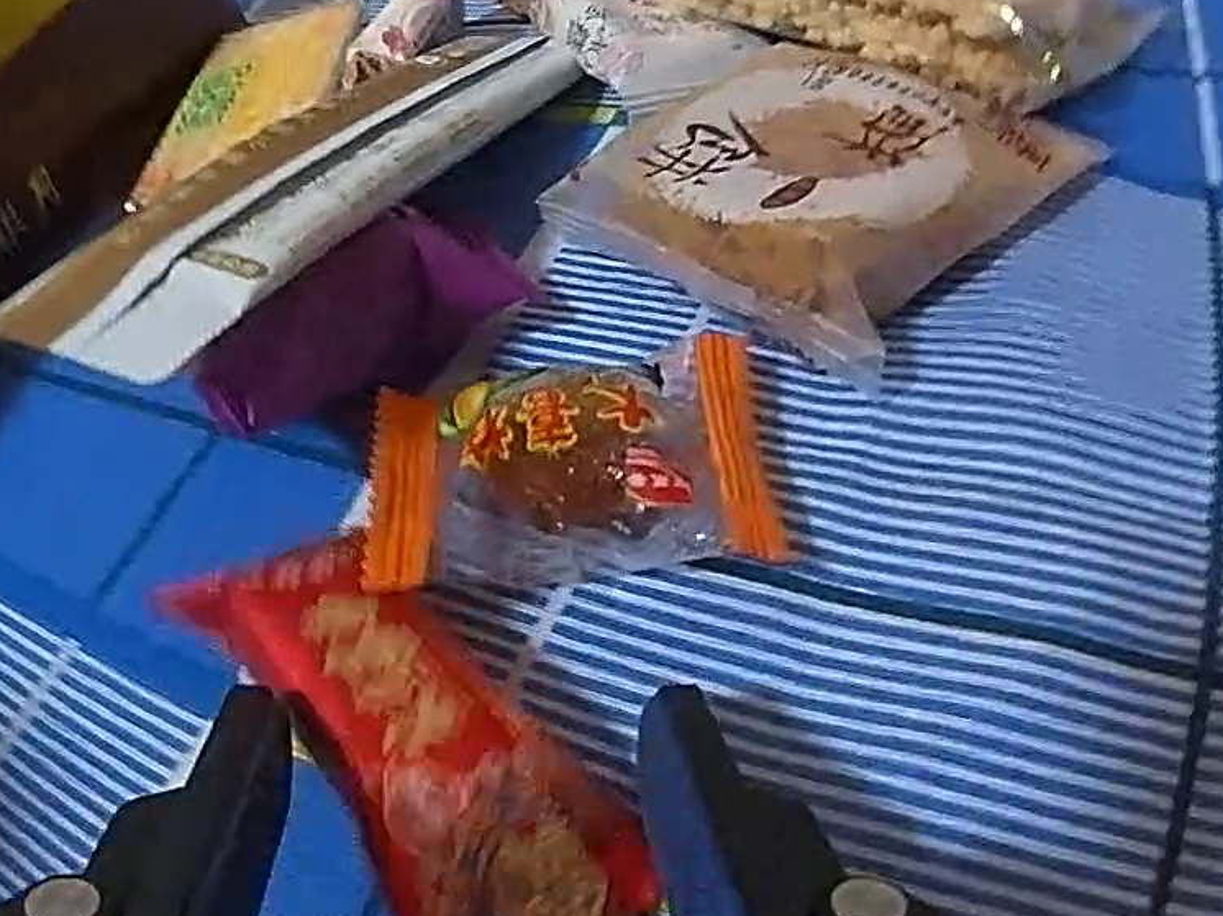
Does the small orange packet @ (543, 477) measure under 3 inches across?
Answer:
Yes
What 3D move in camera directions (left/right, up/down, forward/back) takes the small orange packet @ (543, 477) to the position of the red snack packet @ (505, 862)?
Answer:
Left by 0.3 inches, down by 1.7 inches, back by 1.3 inches
